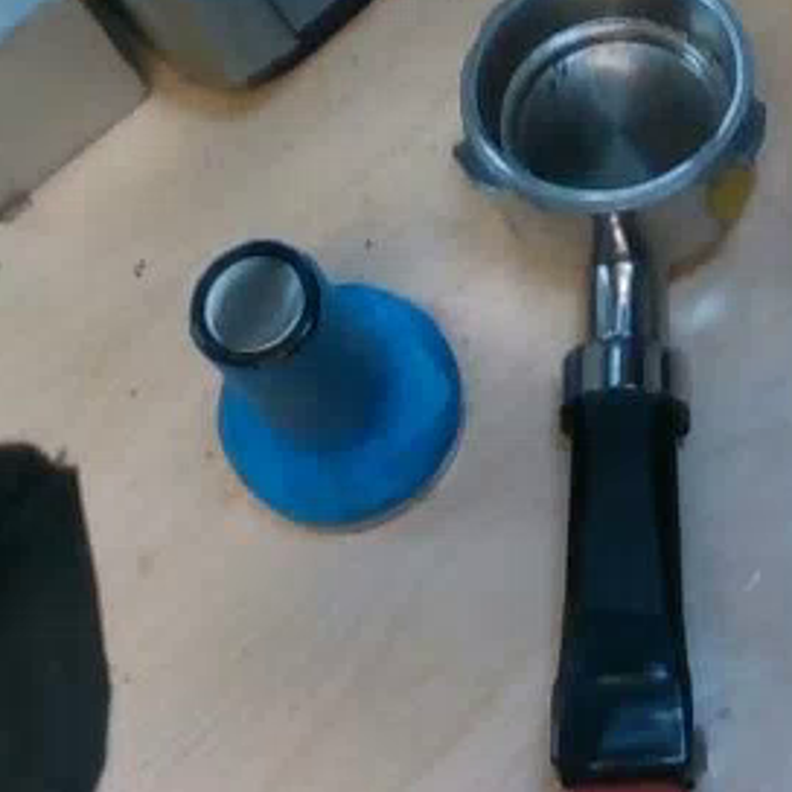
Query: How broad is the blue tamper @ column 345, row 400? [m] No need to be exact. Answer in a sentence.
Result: The width across the blue tamper @ column 345, row 400 works out to 0.05 metres.
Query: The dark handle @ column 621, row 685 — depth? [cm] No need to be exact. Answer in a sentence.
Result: The range from the camera to the dark handle @ column 621, row 685 is 32 centimetres.
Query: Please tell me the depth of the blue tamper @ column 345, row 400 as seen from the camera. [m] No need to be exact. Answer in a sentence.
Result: Seen from the camera, the blue tamper @ column 345, row 400 lies at a depth of 0.33 metres.
